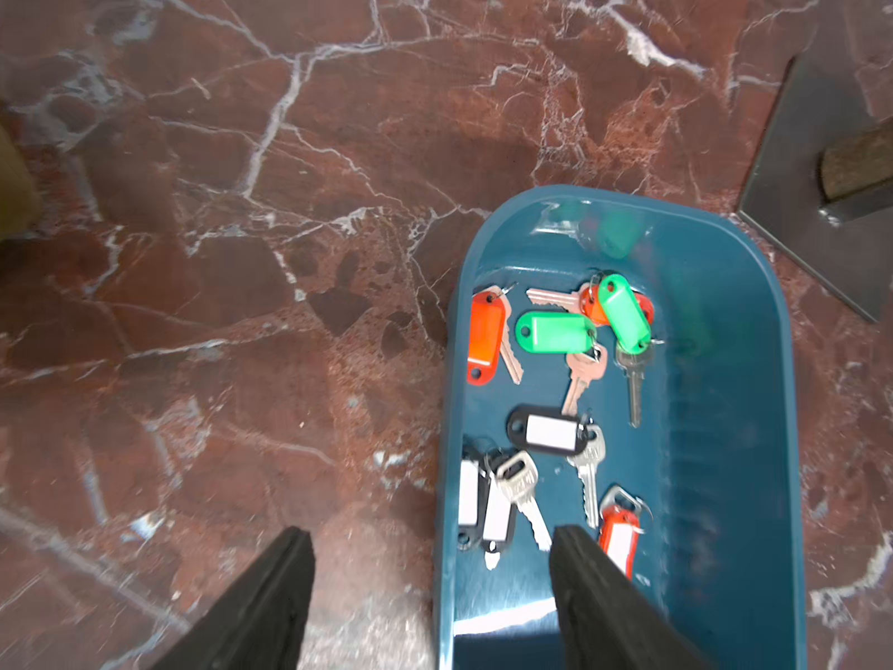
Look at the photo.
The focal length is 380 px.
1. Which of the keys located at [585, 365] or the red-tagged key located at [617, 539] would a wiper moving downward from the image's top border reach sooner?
The keys
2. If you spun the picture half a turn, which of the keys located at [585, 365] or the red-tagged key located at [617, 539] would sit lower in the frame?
The keys
